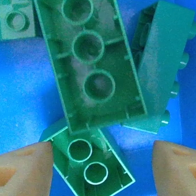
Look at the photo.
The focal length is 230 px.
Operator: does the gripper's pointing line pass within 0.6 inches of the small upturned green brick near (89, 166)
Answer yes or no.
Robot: No.
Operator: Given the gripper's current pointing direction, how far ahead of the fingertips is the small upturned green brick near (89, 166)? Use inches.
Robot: 0.9 inches.
